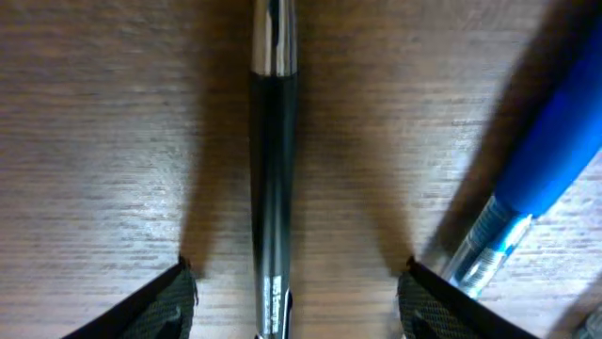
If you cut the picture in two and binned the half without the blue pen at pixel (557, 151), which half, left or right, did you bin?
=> Left.
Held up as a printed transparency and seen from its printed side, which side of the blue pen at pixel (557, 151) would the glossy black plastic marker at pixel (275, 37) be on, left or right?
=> Left.
